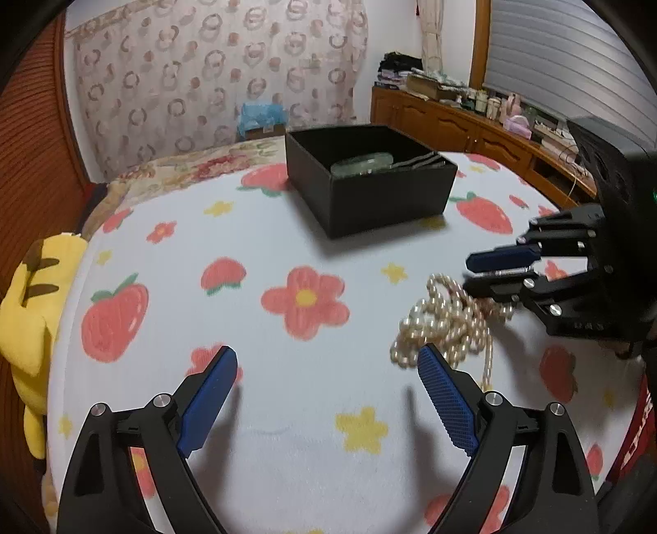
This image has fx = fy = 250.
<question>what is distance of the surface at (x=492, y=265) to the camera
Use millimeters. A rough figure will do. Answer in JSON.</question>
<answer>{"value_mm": 164}</answer>
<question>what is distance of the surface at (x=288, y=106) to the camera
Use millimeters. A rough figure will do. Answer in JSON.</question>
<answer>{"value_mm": 1655}</answer>
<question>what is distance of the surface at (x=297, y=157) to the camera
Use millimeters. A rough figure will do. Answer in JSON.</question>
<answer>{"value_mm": 217}</answer>
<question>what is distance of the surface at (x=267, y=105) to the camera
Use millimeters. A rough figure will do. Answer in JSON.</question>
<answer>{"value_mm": 1581}</answer>
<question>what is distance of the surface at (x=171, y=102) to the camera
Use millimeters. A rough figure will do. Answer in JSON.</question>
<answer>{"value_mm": 1231}</answer>
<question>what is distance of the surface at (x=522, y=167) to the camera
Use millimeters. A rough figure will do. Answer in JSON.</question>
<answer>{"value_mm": 912}</answer>
